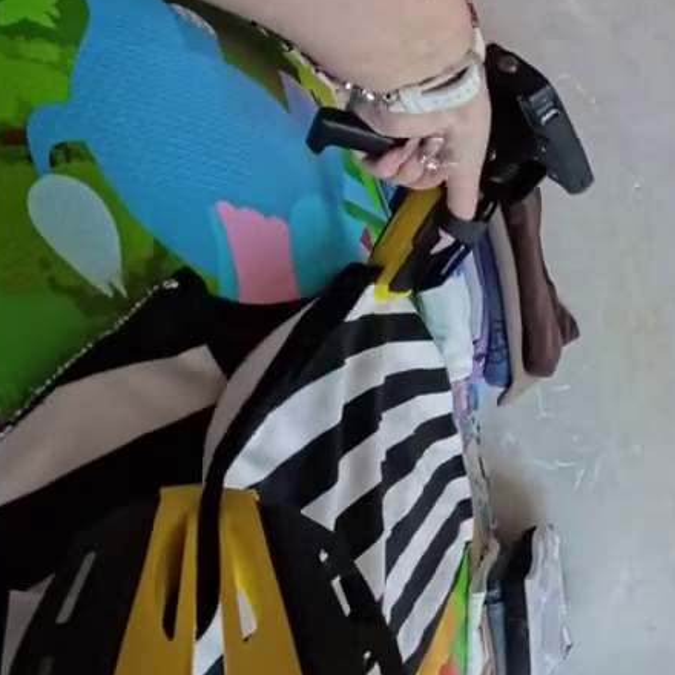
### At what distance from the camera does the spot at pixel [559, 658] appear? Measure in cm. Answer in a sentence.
The camera is separated from the spot at pixel [559, 658] by 79.7 cm.

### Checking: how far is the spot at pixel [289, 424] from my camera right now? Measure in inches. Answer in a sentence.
The estimated depth of the spot at pixel [289, 424] from the camera is 10.5 in.

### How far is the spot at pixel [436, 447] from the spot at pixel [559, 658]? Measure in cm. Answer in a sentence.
The distance of the spot at pixel [436, 447] from the spot at pixel [559, 658] is about 74.2 cm.

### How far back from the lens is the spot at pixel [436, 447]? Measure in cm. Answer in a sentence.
Measured from the camera, the spot at pixel [436, 447] is 57.2 cm away.

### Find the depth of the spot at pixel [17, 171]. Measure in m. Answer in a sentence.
Along the camera's viewing axis, the spot at pixel [17, 171] is 0.171 m out.

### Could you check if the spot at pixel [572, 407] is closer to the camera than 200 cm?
yep

